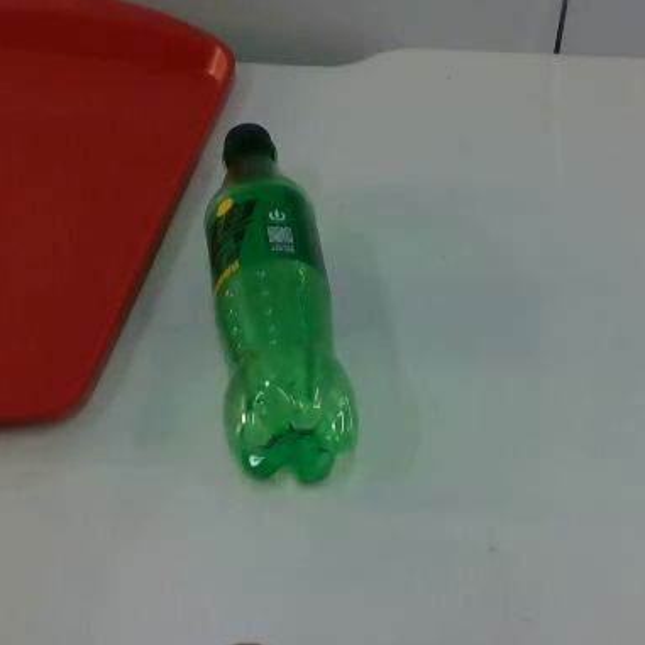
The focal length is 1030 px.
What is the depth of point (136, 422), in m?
0.514
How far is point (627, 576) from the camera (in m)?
0.453
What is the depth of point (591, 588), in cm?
44.9
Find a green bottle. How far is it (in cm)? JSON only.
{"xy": [292, 412], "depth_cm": 45.8}
